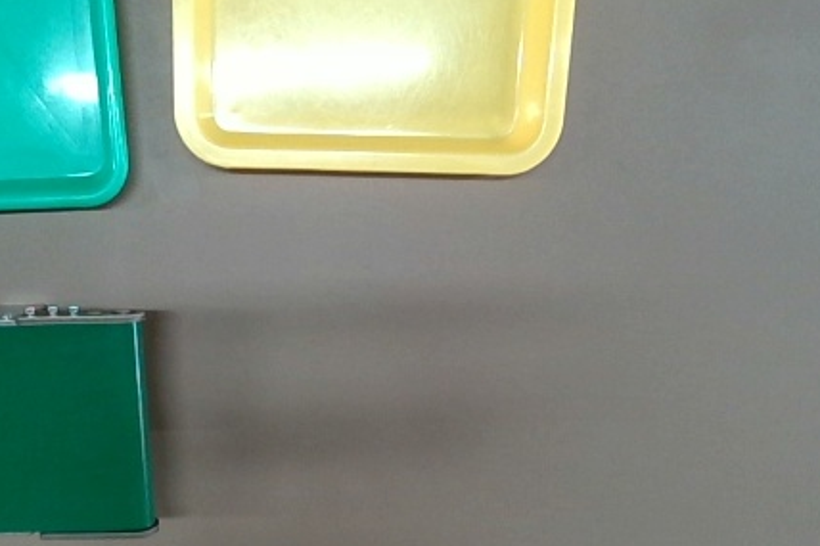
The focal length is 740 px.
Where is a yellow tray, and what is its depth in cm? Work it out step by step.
Position in the image: (366, 31)
Edges: (175, 31), (569, 31)
Span in pixels = 569 − 175 = 394 px
Physical span ≈ 26.5 cm
Depth = focal length × physical span ÷ span in pixels = 740 × 26.5 ÷ 394 = 49.8 cm
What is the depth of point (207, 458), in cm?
58.1
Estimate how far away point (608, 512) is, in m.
0.59
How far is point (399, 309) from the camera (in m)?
0.56
